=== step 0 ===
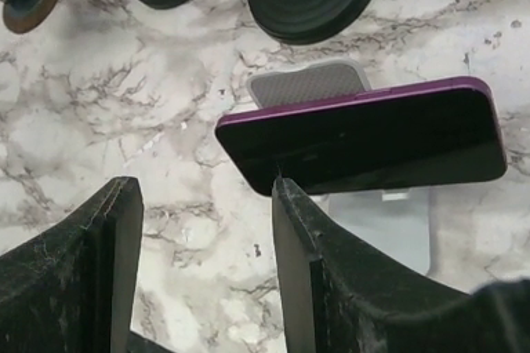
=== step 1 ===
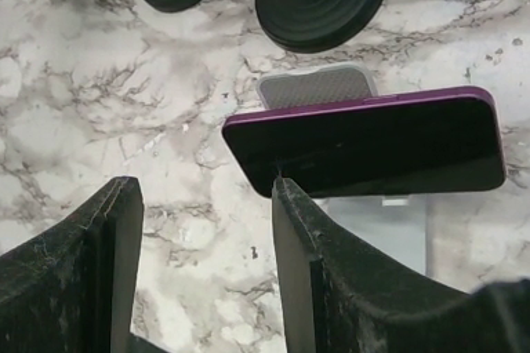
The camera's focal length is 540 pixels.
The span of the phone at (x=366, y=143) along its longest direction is 0.144 meters.
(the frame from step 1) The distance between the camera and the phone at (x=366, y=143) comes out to 0.288 meters.
